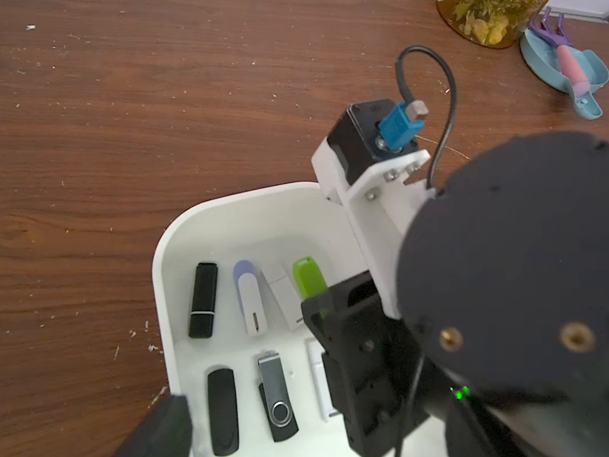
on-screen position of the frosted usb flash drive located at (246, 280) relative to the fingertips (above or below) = above
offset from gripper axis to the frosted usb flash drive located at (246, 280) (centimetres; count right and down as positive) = -6, 13
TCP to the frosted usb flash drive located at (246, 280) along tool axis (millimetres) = 188
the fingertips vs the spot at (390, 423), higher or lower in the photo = higher
